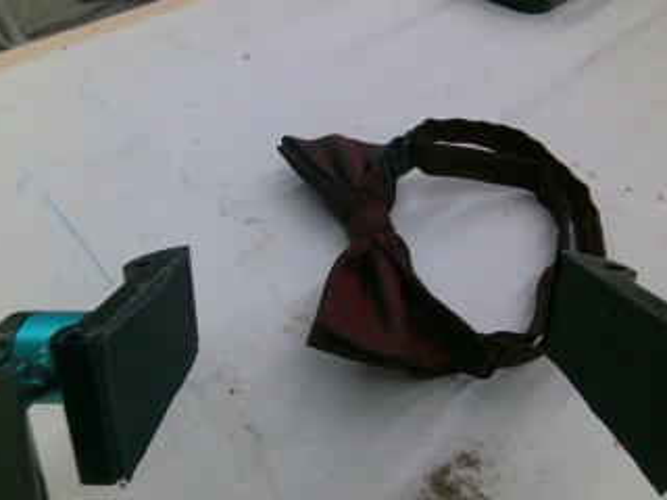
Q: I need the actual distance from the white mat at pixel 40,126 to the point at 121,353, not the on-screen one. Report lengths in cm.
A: 23.4 cm
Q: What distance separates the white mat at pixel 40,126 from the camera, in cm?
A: 24.1 cm
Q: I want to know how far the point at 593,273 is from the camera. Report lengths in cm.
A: 8.6 cm
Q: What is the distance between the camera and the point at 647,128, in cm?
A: 24.4 cm
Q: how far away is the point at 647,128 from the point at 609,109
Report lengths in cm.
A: 2.2 cm
